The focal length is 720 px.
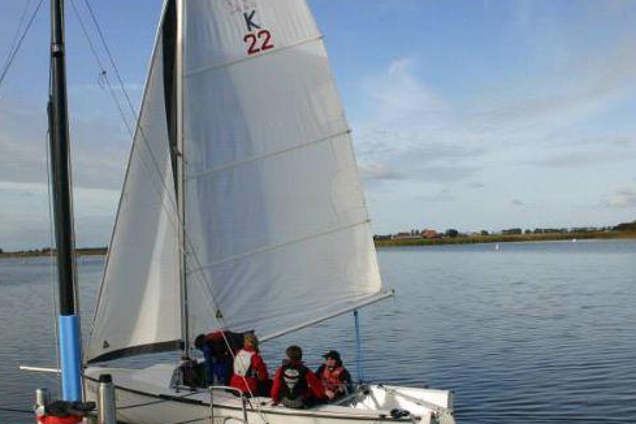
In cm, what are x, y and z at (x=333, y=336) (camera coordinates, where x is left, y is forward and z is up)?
(-70, 3305, -573)

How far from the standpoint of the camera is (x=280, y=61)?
16.9 metres

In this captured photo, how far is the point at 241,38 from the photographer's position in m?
16.7

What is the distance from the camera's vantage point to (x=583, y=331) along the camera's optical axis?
3162 centimetres

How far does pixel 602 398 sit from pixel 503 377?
3585 mm

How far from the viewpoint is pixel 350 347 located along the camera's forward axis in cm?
2980

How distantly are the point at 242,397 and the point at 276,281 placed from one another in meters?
5.09

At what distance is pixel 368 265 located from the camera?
701 inches

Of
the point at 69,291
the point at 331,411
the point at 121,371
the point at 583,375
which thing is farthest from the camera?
the point at 583,375

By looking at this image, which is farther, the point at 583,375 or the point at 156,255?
the point at 583,375

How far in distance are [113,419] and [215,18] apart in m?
10.8

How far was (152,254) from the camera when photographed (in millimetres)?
16554

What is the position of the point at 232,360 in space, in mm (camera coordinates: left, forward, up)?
(1954, 16113, -3378)

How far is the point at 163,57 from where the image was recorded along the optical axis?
16.7 meters

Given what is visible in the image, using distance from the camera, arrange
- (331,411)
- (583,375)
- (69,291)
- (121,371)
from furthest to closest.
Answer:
(583,375), (121,371), (331,411), (69,291)

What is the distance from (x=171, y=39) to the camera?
1688 centimetres

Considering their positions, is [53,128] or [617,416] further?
[617,416]

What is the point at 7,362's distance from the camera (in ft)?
93.5

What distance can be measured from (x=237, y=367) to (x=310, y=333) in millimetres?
18997

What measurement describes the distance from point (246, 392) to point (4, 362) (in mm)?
17694

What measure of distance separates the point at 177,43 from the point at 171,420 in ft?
27.4

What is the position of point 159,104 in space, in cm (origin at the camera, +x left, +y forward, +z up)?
(367, 1656, 247)

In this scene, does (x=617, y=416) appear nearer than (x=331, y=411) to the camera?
No
